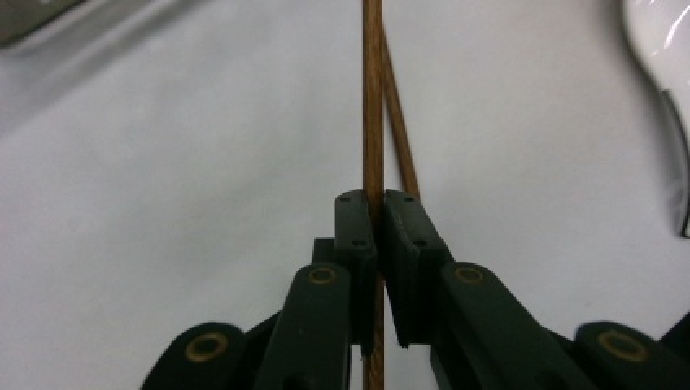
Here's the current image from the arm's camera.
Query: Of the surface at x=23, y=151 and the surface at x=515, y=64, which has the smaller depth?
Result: surface at x=23, y=151
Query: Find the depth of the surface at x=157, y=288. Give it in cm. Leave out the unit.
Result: 13.8
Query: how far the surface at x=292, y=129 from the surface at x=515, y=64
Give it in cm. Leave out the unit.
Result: 10.4
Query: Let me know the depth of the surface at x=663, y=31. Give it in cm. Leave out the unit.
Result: 15.5
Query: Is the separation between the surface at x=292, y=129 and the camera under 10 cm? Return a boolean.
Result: false
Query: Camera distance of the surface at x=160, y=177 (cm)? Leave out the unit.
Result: 14.0
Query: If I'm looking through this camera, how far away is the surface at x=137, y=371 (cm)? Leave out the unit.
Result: 13.6
